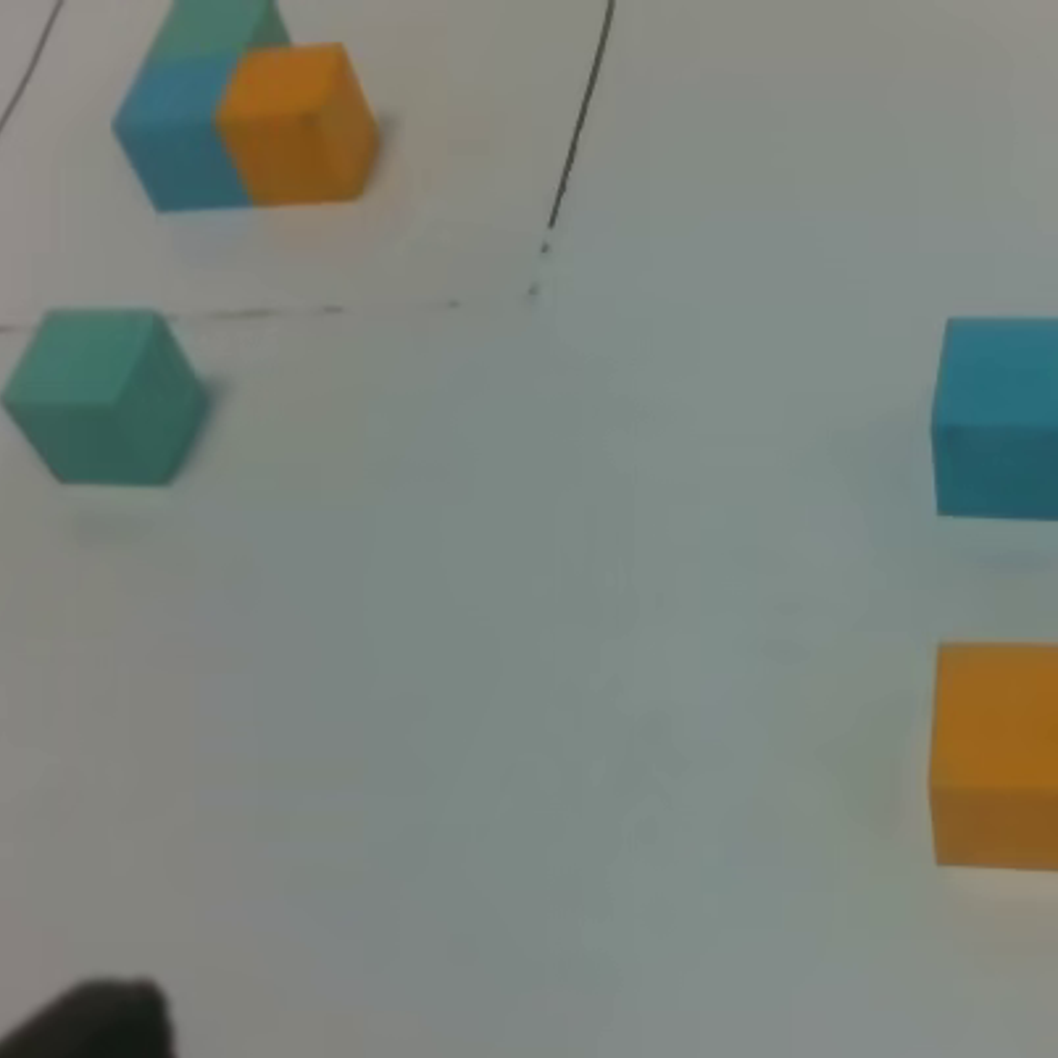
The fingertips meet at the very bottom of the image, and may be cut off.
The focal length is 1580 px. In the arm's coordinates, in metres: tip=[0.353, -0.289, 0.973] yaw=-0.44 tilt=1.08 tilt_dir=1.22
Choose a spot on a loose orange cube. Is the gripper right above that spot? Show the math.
Loose orange cube: pixel (1017, 754)
Going straight down, the gripper lands: below the image
Gap right in the image: about 0.036 m
Gap up in the image: about 0.151 m
Image right, in the arm's axes = (cos(yaw), sin(yaw)) = (cos(-0.44), sin(-0.44)) = (0.905, -0.426)
Image up, in the arm's axes = (-sin(yaw), cos(yaw)) = (0.426, 0.905)
Move = gap right * image right + gap up * image up = 0.036 * (0.905, -0.426) + 0.151 * (0.426, 0.905) = (0.097, 0.121) m
Target = tip + move = (0.353, -0.289) + (0.097, 0.121) = (0.450, -0.168) m
Distance to move = sqrt(0.097^2 + 0.121^2) = 0.155 m
Lined up (within 0.02 m)? 0.155 >= 0.02, so no
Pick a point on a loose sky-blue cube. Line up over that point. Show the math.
Loose sky-blue cube: pixel (1014, 419)
Going straight down, the gripper lands: below the image
Gap right in the image: about 0.049 m
Gap up in the image: about 0.248 m
Image right, in the arm's axes = (cos(yaw), sin(yaw)) = (cos(-0.44), sin(-0.44)) = (0.905, -0.426)
Image up, in the arm's axes = (-sin(yaw), cos(yaw)) = (0.426, 0.905)
Move = gap right * image right + gap up * image up = 0.049 * (0.905, -0.426) + 0.248 * (0.426, 0.905) = (0.150, 0.204) m
Target = tip + move = (0.353, -0.289) + (0.150, 0.204) = (0.503, -0.085) m
Distance to move = sqrt(0.150^2 + 0.204^2) = 0.253 m
Lined up before moving (within 0.02 m)? 0.253 >= 0.02, so no
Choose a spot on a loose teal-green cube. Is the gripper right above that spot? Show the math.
Loose teal-green cube: pixel (103, 396)
Going straight down, the gripper lands: below the image
Gap right in the image: about -0.206 m
Gap up in the image: about 0.297 m
Image right, in the arm's axes = (cos(yaw), sin(yaw)) = (cos(-0.44), sin(-0.44)) = (0.905, -0.426)
Image up, in the arm's axes = (-sin(yaw), cos(yaw)) = (0.426, 0.905)
Move = gap right * image right + gap up * image up = -0.206 * (0.905, -0.426) + 0.297 * (0.426, 0.905) = (-0.060, 0.357) m
Target = tip + move = (0.353, -0.289) + (-0.060, 0.357) = (0.293, 0.068) m
Distance to move = sqrt((-0.060)^2 + 0.357^2) = 0.362 m
Lined up (within 0.02 m)? 0.362 >= 0.02, so no
